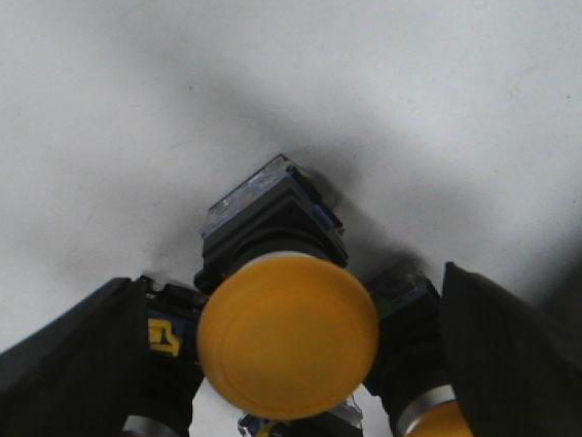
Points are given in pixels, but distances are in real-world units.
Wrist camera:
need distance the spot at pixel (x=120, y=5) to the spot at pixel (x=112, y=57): roughly 15 millimeters
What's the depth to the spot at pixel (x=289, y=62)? It's about 158 millimeters away.
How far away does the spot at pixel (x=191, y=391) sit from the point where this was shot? 158 millimeters or so.
